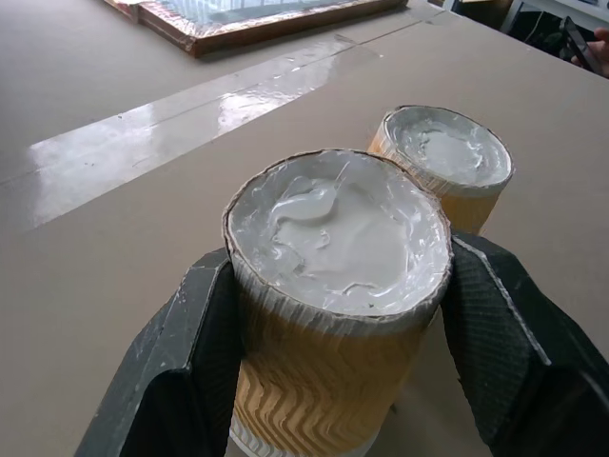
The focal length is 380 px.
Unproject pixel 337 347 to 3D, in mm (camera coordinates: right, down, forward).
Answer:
(7, 23, 75)

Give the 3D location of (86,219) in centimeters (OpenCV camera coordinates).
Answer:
(-10.5, -0.6, 17.9)

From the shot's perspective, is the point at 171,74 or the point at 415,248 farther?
the point at 171,74

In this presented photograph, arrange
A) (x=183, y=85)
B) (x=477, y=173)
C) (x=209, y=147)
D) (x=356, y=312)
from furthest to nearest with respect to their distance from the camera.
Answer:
(x=183, y=85), (x=209, y=147), (x=477, y=173), (x=356, y=312)

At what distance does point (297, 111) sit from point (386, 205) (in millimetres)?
204

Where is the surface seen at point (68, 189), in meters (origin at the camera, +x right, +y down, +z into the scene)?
(-0.121, -0.021, 0.191)

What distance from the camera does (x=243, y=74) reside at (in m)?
0.309

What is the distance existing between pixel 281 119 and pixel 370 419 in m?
0.224

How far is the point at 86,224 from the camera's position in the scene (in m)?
0.176

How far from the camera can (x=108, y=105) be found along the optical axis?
0.247 m

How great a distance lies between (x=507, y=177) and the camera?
133 millimetres

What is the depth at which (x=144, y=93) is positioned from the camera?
265 millimetres

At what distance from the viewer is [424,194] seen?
104 millimetres

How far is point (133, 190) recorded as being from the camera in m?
0.199

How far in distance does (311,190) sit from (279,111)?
198 millimetres

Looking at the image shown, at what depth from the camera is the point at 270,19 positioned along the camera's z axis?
0.362m

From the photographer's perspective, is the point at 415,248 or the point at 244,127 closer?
the point at 415,248

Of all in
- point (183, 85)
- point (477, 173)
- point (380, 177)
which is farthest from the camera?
point (183, 85)

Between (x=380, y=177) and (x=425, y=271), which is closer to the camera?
(x=425, y=271)

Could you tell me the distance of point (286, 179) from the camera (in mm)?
101

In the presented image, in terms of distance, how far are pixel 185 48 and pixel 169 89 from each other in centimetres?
6.6

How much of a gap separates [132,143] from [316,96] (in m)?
0.152

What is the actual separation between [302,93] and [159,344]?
277 millimetres
